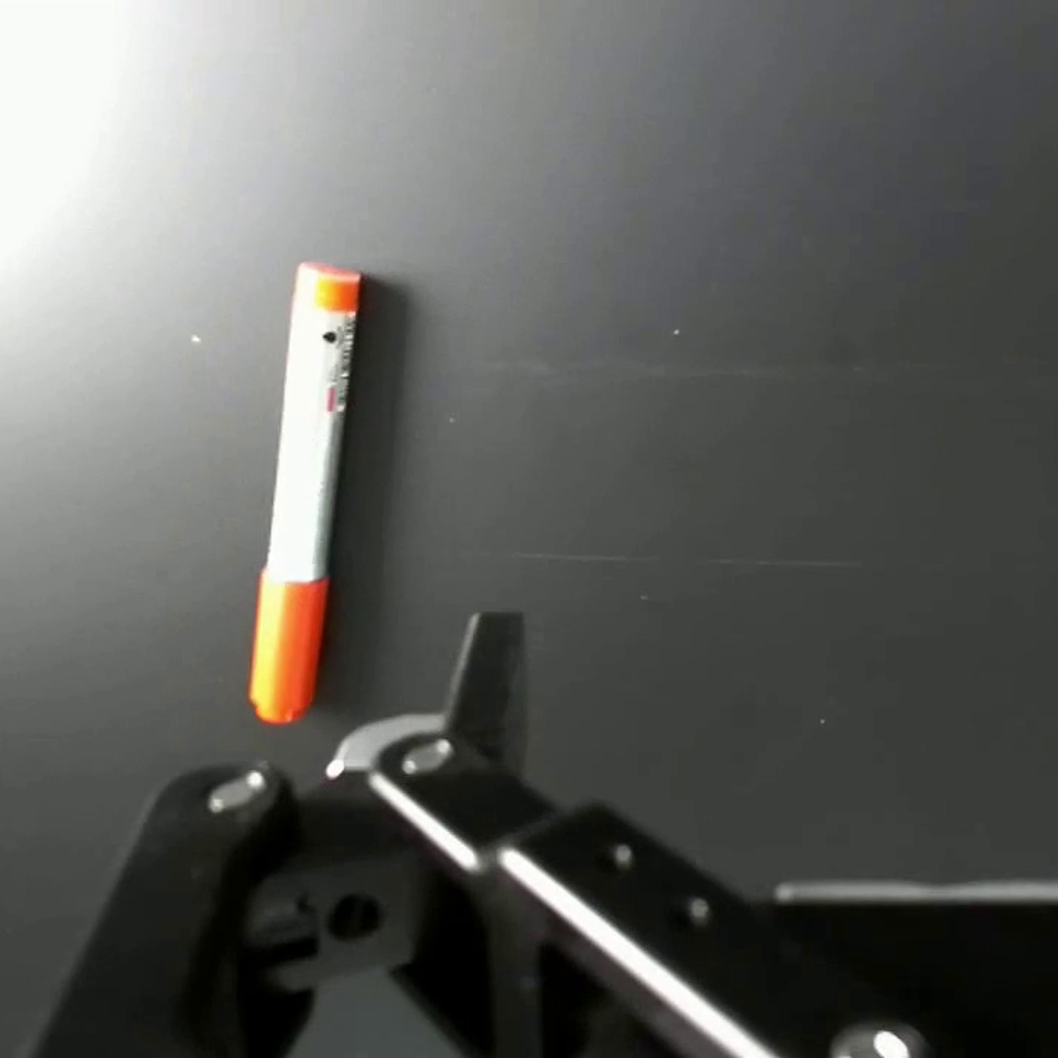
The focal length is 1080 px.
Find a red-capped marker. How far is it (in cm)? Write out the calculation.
Location: (306, 469)
Endpoints: (277, 723), (332, 266)
Apparent size = sqrt((332 - 277)^2 + (723 - 266)^2) = 460 px
True size ≈ 14.5 cm
Distance from the camera = focal length * true size / apparent size = 1080 * 14.5 / 460 = 34.0 cm
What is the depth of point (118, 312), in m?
0.315
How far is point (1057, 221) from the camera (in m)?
0.286
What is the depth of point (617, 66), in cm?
28.2
